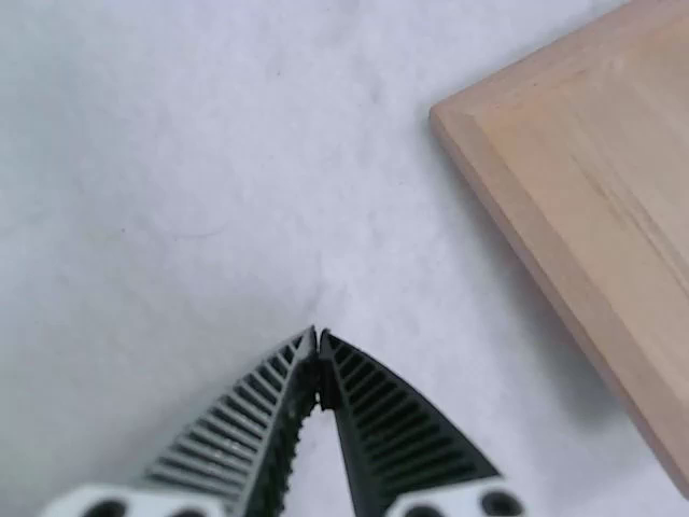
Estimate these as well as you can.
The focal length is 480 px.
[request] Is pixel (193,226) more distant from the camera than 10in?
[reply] No
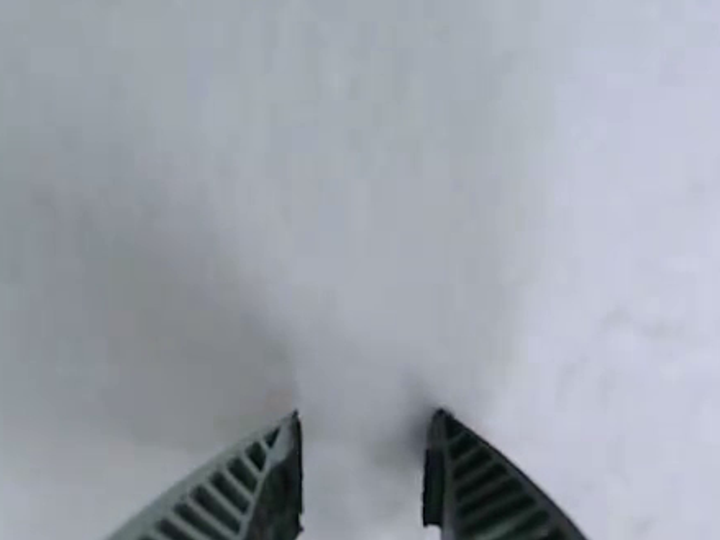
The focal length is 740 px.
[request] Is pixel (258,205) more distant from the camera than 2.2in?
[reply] Yes
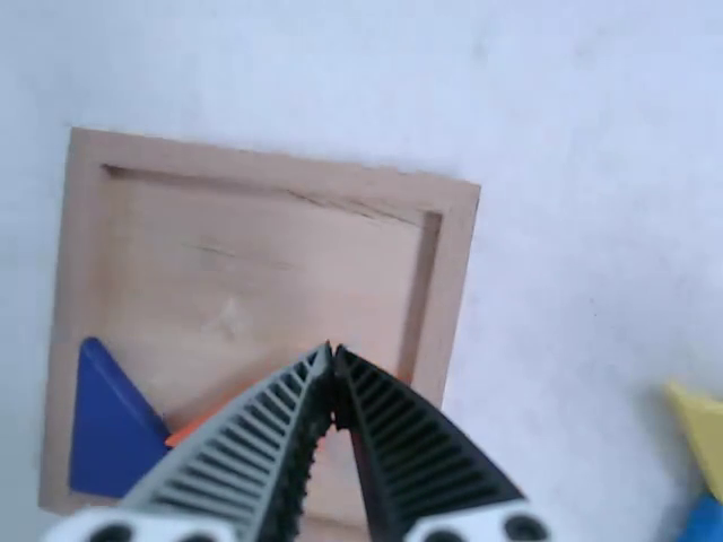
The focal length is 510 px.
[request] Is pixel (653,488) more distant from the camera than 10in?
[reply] No
